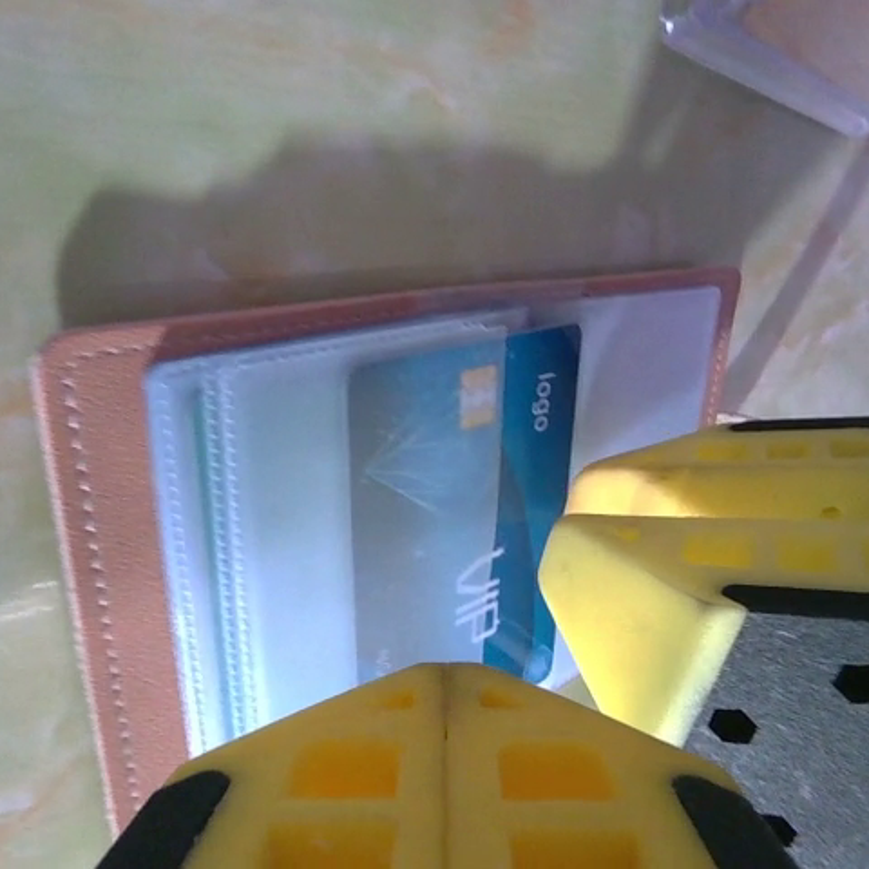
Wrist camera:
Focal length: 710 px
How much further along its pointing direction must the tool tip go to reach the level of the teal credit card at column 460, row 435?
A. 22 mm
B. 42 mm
B
